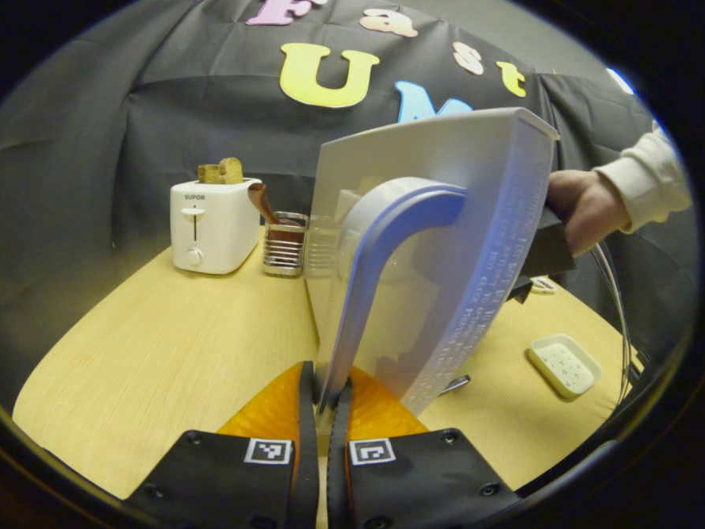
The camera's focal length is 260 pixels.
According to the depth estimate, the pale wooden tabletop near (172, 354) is 21.4 centimetres from the camera.
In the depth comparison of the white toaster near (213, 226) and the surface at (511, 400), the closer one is the surface at (511, 400).
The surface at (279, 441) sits 6.3 centimetres from the camera.
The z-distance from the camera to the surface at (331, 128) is 75.1 centimetres.
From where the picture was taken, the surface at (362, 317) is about 8.8 centimetres away.
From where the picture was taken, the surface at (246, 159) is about 70.1 centimetres away.
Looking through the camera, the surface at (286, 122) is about 69.1 centimetres away.
